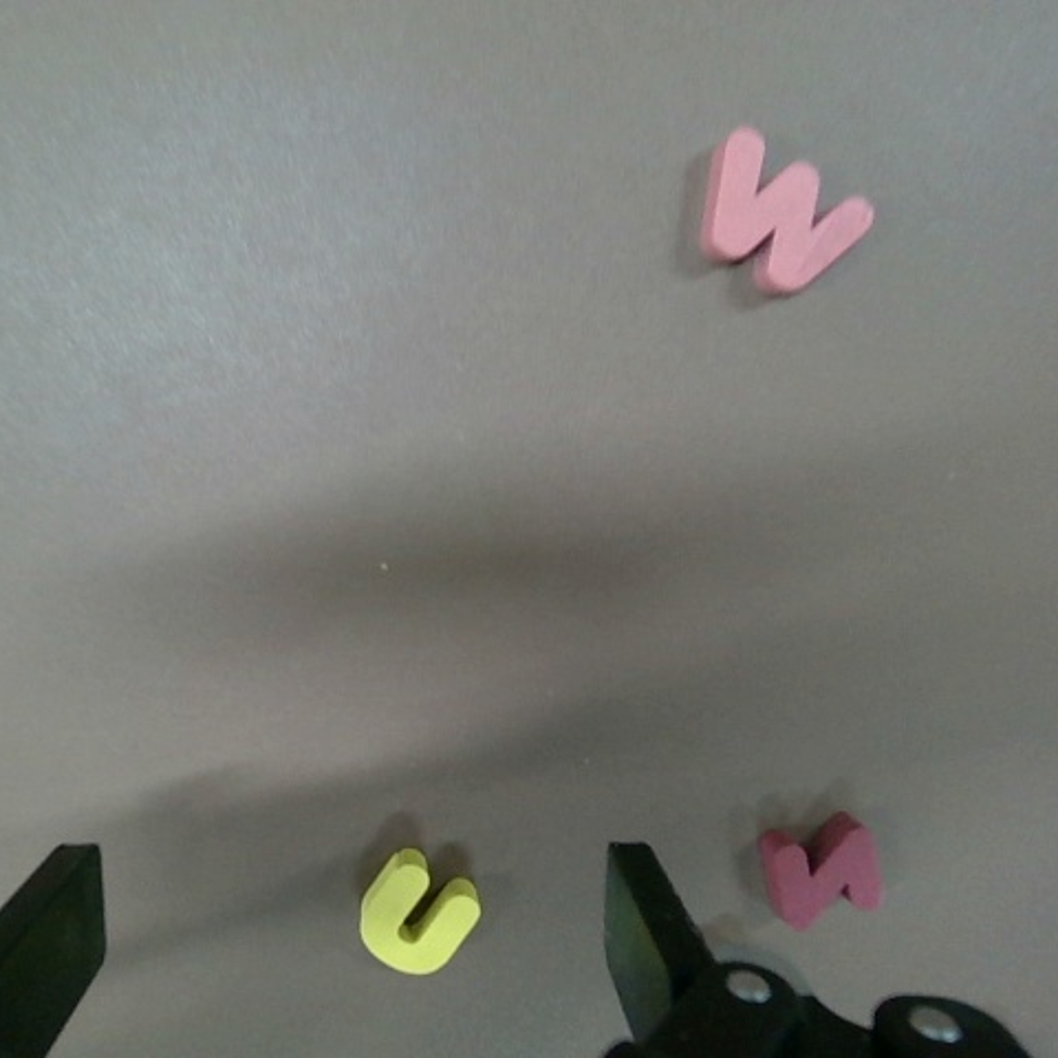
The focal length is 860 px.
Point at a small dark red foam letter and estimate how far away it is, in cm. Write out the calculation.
Position in the image: (821, 871)
Opposite edges: (766, 885), (877, 855)
Span in the image = √((877 - 766)² + (885 - 855)²) = 115 px
Physical span ≈ 2.8 cm
Distance = focal length × physical span / span in the image = 860 × 2.8 / 115 = 20.9 cm
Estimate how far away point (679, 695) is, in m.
0.200
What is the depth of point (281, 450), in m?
0.187
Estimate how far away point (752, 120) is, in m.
0.183
